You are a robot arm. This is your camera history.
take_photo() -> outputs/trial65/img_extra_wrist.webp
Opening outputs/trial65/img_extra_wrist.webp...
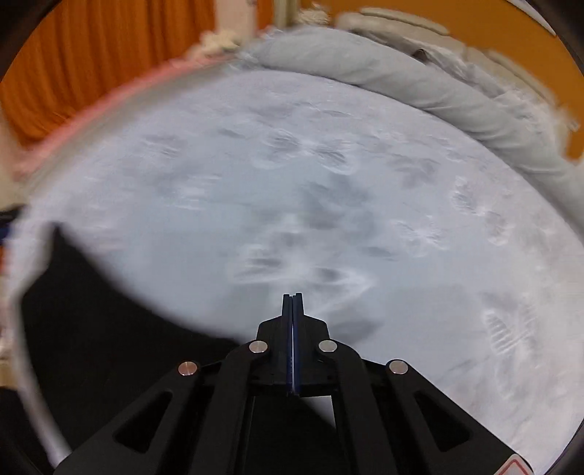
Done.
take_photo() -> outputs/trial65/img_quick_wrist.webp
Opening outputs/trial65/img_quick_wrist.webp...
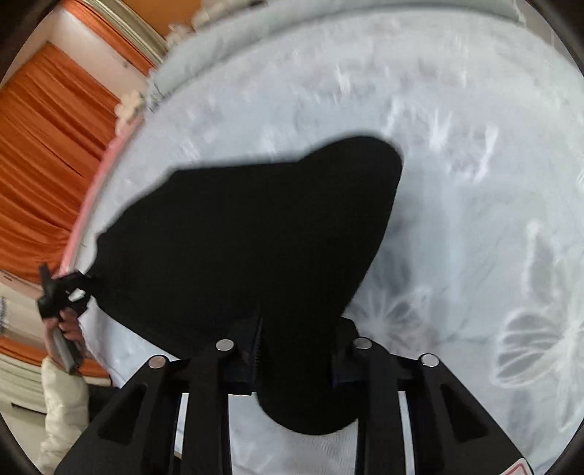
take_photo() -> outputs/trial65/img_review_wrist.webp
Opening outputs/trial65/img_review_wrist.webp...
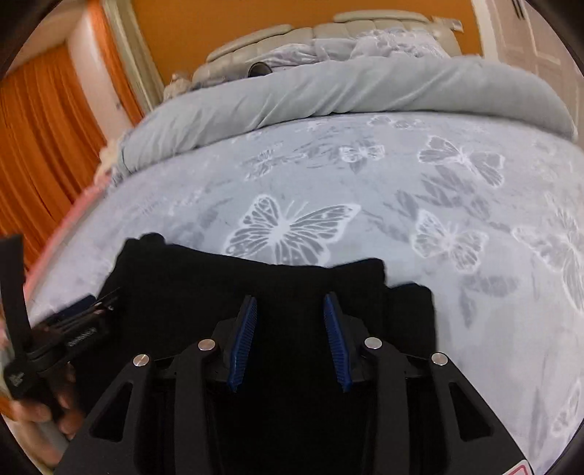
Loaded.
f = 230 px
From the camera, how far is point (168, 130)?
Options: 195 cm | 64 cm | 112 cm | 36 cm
64 cm
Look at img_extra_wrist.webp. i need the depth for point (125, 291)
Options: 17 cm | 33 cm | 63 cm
17 cm
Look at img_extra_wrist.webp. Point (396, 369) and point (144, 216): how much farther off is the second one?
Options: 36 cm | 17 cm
17 cm
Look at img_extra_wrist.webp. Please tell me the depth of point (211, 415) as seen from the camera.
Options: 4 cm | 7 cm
4 cm
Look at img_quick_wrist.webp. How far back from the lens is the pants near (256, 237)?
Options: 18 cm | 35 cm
18 cm
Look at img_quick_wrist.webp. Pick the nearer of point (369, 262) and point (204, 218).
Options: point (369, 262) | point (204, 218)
point (369, 262)
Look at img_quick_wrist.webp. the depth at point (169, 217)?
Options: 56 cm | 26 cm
26 cm
